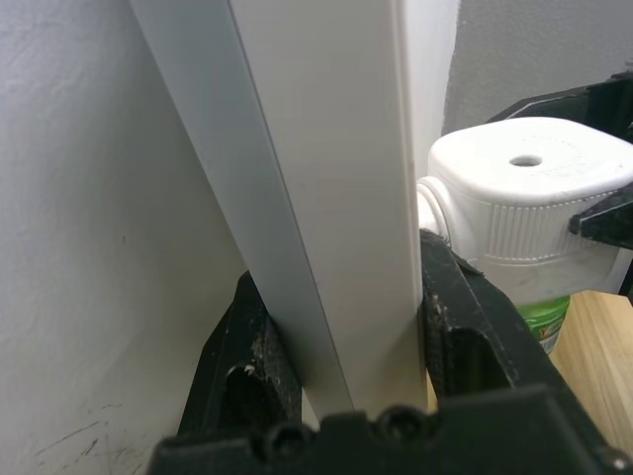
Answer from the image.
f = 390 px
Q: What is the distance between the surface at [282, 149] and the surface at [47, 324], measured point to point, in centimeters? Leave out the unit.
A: 5.7
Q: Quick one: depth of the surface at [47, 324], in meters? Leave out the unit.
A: 0.073
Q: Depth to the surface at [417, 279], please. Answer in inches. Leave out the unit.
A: 2.7
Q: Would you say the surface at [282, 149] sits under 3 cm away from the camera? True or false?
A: false
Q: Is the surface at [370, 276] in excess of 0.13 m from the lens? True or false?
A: false
